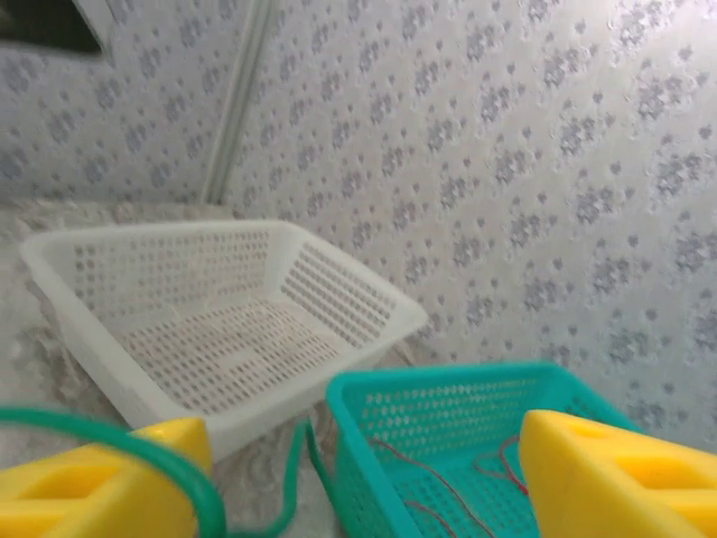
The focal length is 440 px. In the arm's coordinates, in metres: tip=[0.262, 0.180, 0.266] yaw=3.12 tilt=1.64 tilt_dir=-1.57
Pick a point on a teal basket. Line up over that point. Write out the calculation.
Teal basket: at (444, 415)
Spot straight below the gripper: below the picture
Error right in the picture ≈ 0.160 m
Error up in the picture ≈ 0.282 m
Picture right, in the arm's axes = (cos(yaw), sin(yaw)) = (cos(3.12), sin(3.12)) = (-1.000, 0.022)
Picture up, in the arm's axes = (-sin(yaw), cos(yaw)) = (-0.022, -1.000)
Move = error right * picture right + error up * picture up = 0.160 * (-1.000, 0.022) + 0.282 * (-0.022, -1.000) = (-0.166, -0.278) m
Target = tip + move = (0.262, 0.180) + (-0.166, -0.278) = (0.096, -0.098) m
Length of the move = sqrt((-0.166)^2 + (-0.278)^2) = 0.324 m
Already lined up (within 0.02 m)? 0.324 >= 0.02, so no
